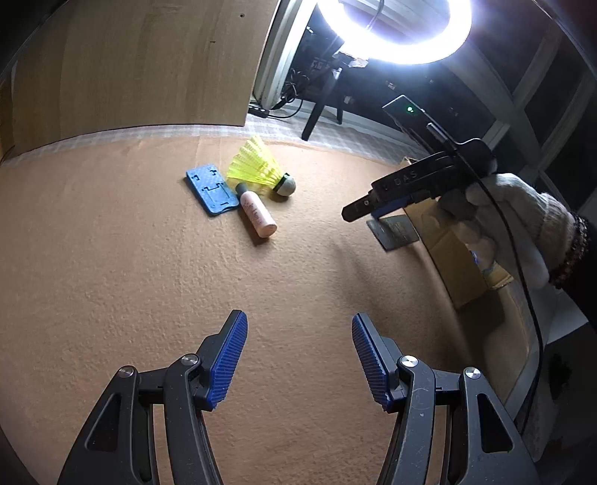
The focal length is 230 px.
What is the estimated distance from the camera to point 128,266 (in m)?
0.167

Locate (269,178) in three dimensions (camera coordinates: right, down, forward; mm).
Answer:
(-36, -89, 258)

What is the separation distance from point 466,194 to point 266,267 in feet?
0.679

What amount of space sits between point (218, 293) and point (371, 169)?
35.7 cm

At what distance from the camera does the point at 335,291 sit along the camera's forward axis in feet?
0.743

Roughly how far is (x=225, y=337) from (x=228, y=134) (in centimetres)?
34.6

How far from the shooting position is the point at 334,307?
0.705 ft

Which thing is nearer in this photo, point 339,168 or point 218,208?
point 218,208

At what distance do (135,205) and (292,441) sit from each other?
0.273 meters

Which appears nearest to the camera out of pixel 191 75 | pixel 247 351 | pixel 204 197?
pixel 247 351

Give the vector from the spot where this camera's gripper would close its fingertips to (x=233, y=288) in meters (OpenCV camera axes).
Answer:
(-0.058, -0.005, 0.062)

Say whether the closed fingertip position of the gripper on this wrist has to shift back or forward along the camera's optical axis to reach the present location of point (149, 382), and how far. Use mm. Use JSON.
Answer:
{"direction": "back", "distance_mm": 68}

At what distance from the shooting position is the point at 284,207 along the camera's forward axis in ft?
0.879

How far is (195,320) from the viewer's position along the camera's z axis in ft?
0.545

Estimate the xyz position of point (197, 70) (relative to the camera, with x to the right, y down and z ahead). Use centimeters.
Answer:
(-16.4, -29.5, 25.3)

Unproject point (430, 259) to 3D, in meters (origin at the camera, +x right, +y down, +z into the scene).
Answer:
(0.199, 0.008, 0.310)

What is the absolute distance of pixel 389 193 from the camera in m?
0.194

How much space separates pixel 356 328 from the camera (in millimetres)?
108

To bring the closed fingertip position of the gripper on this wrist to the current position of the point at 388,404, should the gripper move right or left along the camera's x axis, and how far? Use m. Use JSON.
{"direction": "right", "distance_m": 0.030}

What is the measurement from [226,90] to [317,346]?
1.297 ft

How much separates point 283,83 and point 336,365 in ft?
1.646

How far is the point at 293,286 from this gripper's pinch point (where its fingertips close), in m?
0.083

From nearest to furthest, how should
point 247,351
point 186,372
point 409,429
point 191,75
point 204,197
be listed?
point 409,429 < point 186,372 < point 247,351 < point 204,197 < point 191,75

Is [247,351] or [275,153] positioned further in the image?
[275,153]

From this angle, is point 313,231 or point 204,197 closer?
point 204,197

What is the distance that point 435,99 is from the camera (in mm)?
510

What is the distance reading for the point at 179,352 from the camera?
148 mm
